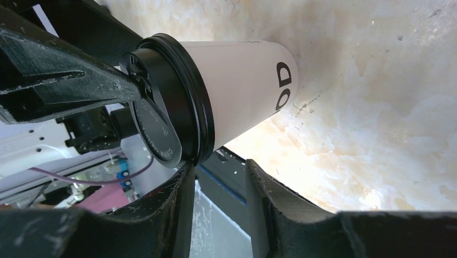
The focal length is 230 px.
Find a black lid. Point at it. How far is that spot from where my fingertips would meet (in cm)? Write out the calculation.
Where the fingertips would meet: pixel (222, 162), depth ≈ 14.9 cm
Black lid: pixel (172, 114), depth ≈ 11.7 cm
Ahead = object depth − fingertip depth = 11.7 − 14.9 = -3.2 cm
Right of the fingertips ≈ -2.4 cm
Down from the fingertips ≈ -2.9 cm
Distance = √(ahead² + right² + down²) = √((-3.2)² + (-2.4)² + (-2.9)²) = 4.9 cm
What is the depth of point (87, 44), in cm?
18.4
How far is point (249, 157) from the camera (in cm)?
28.4
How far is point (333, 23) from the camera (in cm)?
16.0
